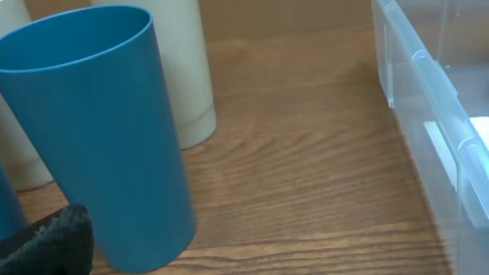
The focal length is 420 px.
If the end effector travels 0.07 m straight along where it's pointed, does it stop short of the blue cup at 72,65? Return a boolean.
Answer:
true
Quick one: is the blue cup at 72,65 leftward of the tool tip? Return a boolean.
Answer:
true
